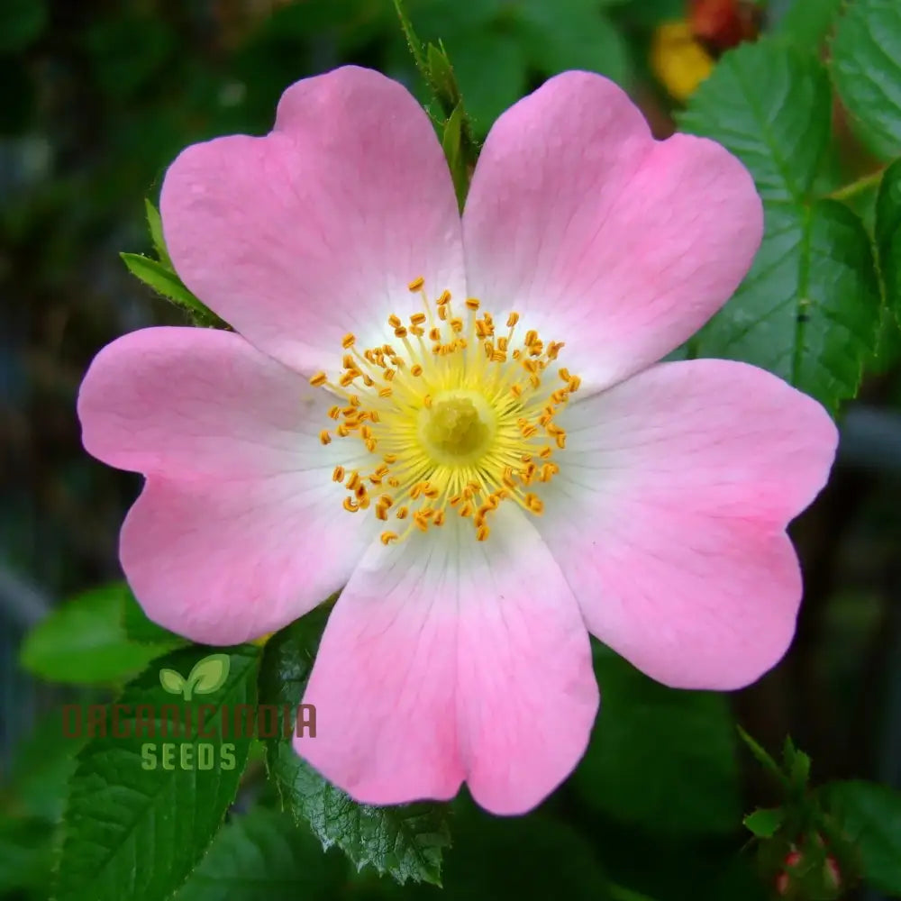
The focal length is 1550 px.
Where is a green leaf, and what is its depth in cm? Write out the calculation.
Location: (330, 805)
Opposite edges: (265, 650), (414, 880)
Apparent size = sqrt((414 - 265)^2 + (880 - 650)^2) = 274 px
Physical size ≈ 1.8 cm
Depth = focal length * physical size / apparent size = 1550 * 1.8 / 274 = 10.2 cm
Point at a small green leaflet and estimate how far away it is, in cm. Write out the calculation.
Location: (802, 230)
Opposite edges: (756, 43), (832, 411)
Apparent size = sqrt((832 - 756)^2 + (411 - 43)^2) = 376 px
Physical size ≈ 2.5 cm
Depth = focal length * physical size / apparent size = 1550 * 2.5 / 376 = 10.3 cm
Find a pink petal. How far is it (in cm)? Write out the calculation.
Location: (689, 516)
Opposite edges: (673, 684), (705, 359)
Apparent size = sqrt((705 - 673)^2 + (684 - 359)^2) = 327 px
Physical size ≈ 2.0 cm
Depth = focal length * physical size / apparent size = 1550 * 2.0 / 327 = 9.5 cm
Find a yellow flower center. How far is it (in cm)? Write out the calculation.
Location: (449, 417)
Opposite edges: (335, 480), (562, 345)
Apparent size = sqrt((562 - 335)^2 + (480 - 345)^2) = 264 px
Physical size ≈ 1.9 cm
Depth = focal length * physical size / apparent size = 1550 * 1.9 / 264 = 11.2 cm
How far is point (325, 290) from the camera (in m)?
0.10
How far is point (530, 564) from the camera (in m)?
0.10
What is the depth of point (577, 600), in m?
0.10
